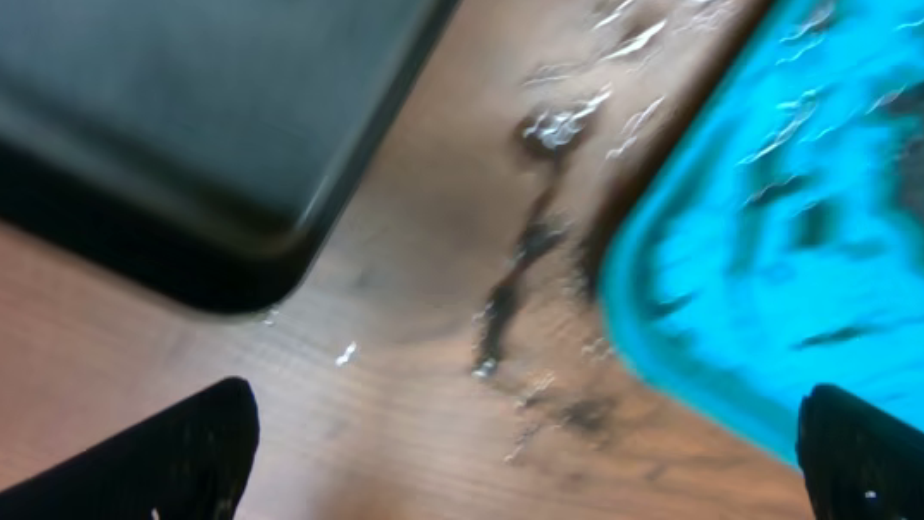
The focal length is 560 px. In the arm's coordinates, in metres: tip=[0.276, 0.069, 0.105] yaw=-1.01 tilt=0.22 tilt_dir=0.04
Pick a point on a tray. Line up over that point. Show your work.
Tray: pixel (842, 252)
Spot straight below the gripper: (491, 224)
Error right in the image ≈ 0.136 m
Error up in the image ≈ -0.012 m
Image right, in the arm's axes = (cos(yaw), sin(yaw)) = (cos(-1.01), sin(-1.01)) = (0.532, -0.847)
Image up, in the arm's axes = (-sin(yaw), cos(yaw)) = (0.847, 0.532)
Move = error right × image right + error up × image up = 0.136 × (0.532, -0.847) + (-0.012) × (0.847, 0.532) = (0.062, -0.122) m
New position = tip + move = (0.276, 0.069) + (0.062, -0.122) = (0.338, -0.053) m
Length of the move = √(0.062² + (-0.122)²) = 0.137 m
Lined up before the move (within 0.02 m)? 0.137 ≥ 0.02, so no
